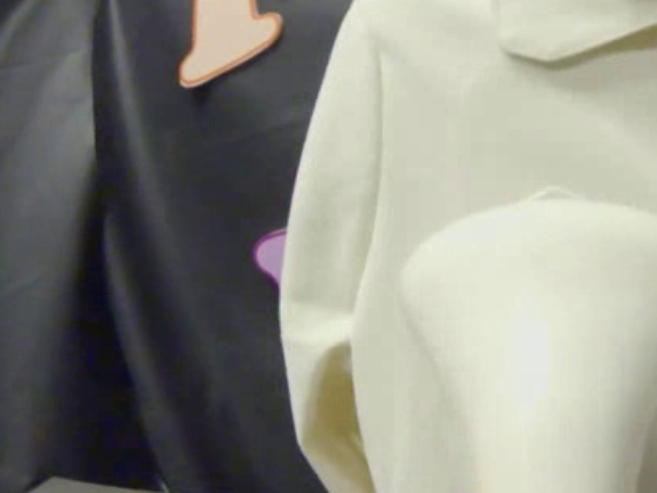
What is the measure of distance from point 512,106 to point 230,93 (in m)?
0.51

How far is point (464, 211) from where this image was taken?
17.2cm

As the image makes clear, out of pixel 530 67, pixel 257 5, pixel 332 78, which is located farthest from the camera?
pixel 257 5

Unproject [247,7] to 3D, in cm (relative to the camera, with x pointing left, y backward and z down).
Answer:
(13.7, -59.8, -34.0)

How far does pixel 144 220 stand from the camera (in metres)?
0.68

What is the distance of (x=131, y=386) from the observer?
668 millimetres

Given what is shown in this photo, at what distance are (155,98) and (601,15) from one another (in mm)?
626

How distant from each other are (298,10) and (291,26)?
0.02m

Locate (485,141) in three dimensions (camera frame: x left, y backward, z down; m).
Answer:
(-0.051, -0.172, -0.042)

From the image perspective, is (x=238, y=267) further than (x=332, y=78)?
Yes

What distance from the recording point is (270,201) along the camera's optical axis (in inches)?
24.04

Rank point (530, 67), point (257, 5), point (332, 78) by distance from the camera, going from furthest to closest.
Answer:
1. point (257, 5)
2. point (332, 78)
3. point (530, 67)

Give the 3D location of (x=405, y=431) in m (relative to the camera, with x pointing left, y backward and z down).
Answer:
(-0.025, -0.178, 0.076)

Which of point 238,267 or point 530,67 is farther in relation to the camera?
point 238,267

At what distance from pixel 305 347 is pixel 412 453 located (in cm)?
6.4

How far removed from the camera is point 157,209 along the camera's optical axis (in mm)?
672

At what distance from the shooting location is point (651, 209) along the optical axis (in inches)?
5.59

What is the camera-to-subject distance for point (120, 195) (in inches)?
26.63

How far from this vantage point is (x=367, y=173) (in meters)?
0.20

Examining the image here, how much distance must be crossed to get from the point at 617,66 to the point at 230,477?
71.0 centimetres

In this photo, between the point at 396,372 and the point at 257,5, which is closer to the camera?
the point at 396,372

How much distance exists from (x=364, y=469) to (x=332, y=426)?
0.03 meters

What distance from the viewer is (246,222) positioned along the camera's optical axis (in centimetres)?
62.8
